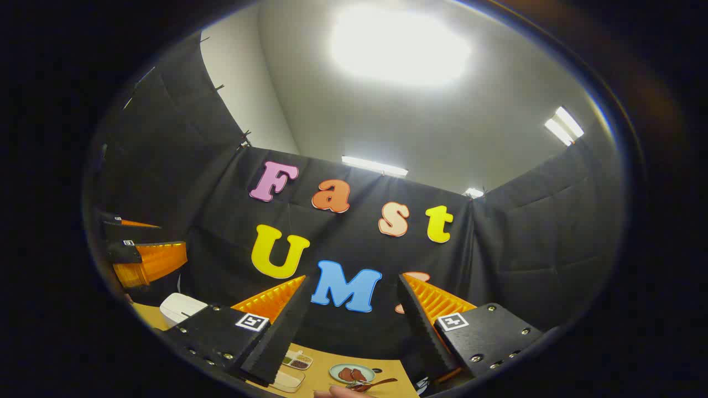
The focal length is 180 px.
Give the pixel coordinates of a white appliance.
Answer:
[181, 307]

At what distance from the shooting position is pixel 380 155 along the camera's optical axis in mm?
2999

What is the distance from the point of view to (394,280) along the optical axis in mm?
864

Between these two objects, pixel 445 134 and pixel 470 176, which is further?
pixel 470 176

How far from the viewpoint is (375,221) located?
3.331ft

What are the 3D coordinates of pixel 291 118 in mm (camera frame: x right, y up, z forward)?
(-1084, 1635, 2551)

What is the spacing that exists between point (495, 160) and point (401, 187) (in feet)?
7.431

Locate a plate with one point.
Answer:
(338, 369)

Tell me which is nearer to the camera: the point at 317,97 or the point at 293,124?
the point at 317,97

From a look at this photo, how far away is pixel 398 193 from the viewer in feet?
3.769

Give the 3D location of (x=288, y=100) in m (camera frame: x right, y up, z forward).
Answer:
(-1.043, 1.806, 2.168)

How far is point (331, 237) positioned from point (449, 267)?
0.726 metres

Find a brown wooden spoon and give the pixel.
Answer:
[381, 382]

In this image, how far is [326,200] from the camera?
1.045m

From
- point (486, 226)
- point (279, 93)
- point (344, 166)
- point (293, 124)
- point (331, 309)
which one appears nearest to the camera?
point (331, 309)

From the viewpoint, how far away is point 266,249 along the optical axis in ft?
2.775

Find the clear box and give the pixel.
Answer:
(287, 379)

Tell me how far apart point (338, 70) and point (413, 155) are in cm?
192.6

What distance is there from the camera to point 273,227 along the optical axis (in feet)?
2.998

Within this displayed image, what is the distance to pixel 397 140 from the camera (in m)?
2.557

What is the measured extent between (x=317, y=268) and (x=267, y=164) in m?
0.859

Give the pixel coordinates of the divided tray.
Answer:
(298, 360)
